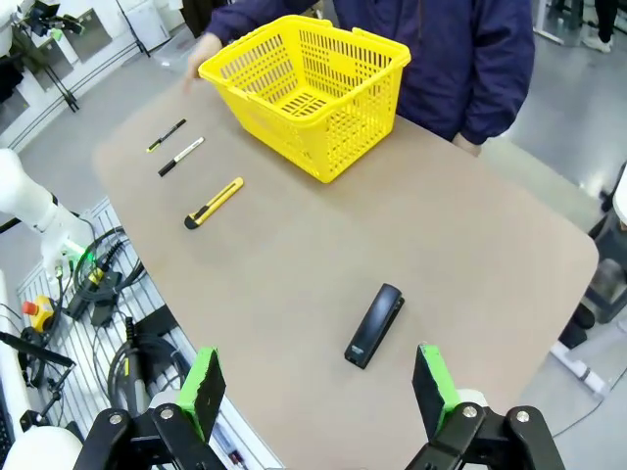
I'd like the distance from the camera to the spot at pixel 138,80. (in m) It's about 3.044 m away.
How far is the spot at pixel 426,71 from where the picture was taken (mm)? 645 mm or so.
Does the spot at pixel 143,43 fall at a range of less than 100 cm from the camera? no
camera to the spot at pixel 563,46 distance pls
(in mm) That's 2203 mm.
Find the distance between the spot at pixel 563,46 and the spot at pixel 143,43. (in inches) roughly 169.2 in
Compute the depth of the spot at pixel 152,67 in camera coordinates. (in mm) Estimated at 3125 mm.
